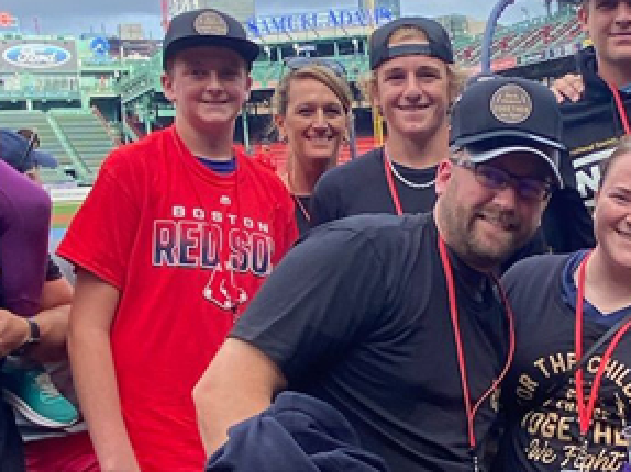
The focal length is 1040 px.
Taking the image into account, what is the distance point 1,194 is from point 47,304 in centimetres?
41

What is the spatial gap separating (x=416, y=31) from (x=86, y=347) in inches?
75.6

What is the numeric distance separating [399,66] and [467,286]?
175cm

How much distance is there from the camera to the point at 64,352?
3.12 m

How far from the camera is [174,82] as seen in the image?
3462mm

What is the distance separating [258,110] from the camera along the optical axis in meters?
58.9

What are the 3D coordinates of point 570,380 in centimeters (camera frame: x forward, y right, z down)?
(247, 62, 35)

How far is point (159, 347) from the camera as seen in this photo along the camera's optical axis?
3.17m

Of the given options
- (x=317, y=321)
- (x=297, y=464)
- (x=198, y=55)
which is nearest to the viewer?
(x=297, y=464)

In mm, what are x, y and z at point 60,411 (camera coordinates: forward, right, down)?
(3094, -735, 515)

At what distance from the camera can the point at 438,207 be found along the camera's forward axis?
2.47m

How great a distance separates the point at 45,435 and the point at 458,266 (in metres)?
1.55

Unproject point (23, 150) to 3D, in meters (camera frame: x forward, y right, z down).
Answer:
(5.55, -1.48, -0.43)

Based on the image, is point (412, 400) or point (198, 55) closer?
point (412, 400)

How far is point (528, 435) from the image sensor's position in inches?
98.5

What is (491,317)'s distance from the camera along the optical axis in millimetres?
2486

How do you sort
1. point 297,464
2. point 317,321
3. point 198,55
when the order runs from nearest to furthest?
point 297,464, point 317,321, point 198,55

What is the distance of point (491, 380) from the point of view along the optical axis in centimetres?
241

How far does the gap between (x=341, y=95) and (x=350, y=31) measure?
72.3 m

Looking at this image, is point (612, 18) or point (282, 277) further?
point (612, 18)

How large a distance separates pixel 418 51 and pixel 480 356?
6.23 feet

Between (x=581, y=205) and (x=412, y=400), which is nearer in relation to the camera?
(x=412, y=400)

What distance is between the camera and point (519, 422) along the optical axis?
2.54m
